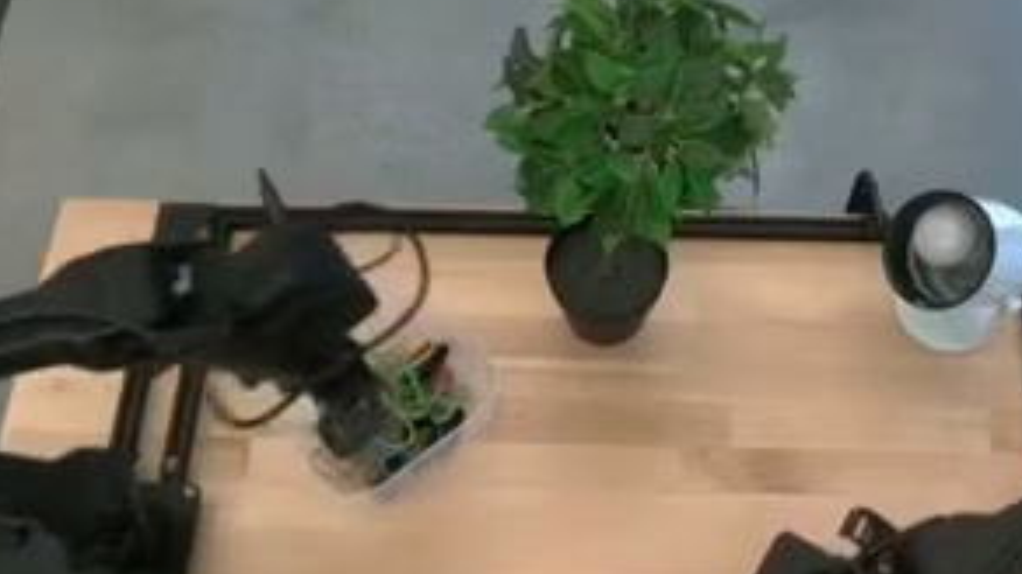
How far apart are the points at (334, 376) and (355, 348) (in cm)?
7.8
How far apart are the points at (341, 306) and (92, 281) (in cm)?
17.4
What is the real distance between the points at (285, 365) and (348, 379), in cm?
5.0
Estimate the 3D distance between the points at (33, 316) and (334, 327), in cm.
20.4
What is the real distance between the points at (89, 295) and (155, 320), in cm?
4.4
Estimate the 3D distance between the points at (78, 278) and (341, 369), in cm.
20.6
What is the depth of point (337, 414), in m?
0.833
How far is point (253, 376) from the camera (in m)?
0.815
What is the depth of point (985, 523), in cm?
73.1
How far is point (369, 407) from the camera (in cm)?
82.4
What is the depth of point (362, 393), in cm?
83.0
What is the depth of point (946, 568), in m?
0.737
